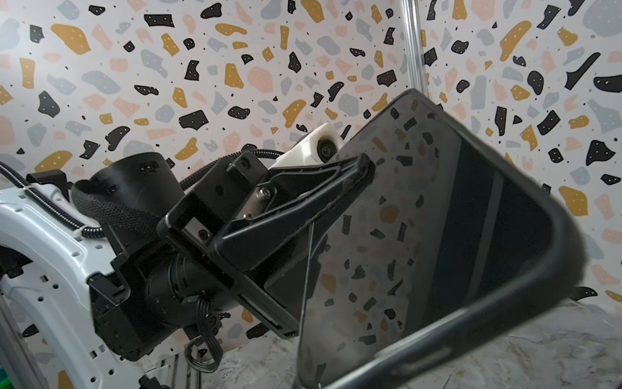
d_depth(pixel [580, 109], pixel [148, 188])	286 millimeters
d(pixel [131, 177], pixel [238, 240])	121 millimeters
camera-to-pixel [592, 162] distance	510 millimeters
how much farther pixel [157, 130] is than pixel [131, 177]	464 millimeters
